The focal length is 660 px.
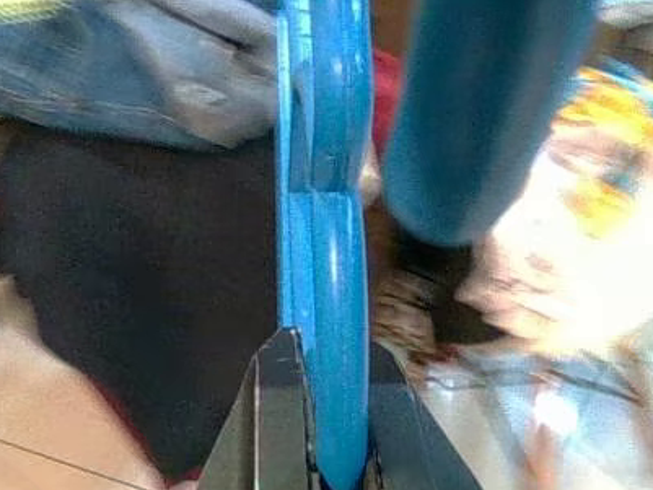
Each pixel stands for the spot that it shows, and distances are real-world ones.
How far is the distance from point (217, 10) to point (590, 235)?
44.3cm

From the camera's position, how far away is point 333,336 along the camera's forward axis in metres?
0.08

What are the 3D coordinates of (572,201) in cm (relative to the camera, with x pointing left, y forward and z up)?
(-24.3, 68.4, 4.3)

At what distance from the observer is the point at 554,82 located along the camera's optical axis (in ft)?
0.44

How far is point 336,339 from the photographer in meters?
0.08

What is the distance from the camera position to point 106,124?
0.45 meters

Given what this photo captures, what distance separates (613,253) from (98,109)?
1.729 feet

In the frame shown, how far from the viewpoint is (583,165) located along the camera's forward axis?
67.9 centimetres

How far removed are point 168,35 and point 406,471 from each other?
42.5 cm

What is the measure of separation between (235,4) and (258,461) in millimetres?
455

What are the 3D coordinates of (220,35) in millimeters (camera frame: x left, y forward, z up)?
(75, 463, 148)

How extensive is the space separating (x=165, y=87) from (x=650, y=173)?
19.42 inches

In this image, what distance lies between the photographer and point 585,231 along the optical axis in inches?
27.33

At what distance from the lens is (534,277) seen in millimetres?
704

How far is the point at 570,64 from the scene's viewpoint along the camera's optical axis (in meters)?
0.13

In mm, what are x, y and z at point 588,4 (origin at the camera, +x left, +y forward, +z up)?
(-46, 122, 43)

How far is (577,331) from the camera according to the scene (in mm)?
728

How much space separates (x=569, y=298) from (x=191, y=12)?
19.11 inches
